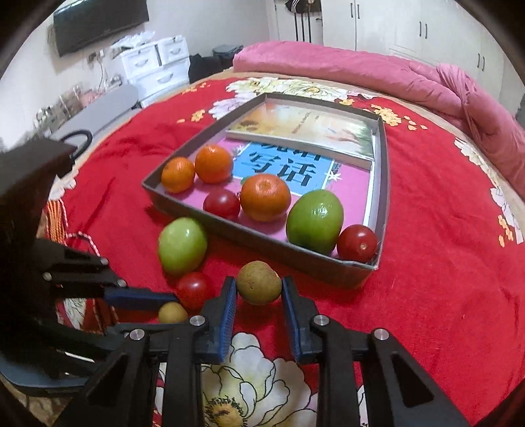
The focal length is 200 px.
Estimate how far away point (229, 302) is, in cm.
9.1
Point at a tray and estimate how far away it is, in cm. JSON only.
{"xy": [365, 199], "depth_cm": 18.4}
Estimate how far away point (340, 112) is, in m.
0.29
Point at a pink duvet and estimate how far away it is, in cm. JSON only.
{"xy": [387, 79], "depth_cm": 41.0}
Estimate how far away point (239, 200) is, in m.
0.16
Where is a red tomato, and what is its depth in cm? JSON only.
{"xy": [358, 240], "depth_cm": 11.6}
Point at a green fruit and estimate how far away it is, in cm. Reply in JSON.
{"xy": [314, 223], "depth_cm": 12.5}
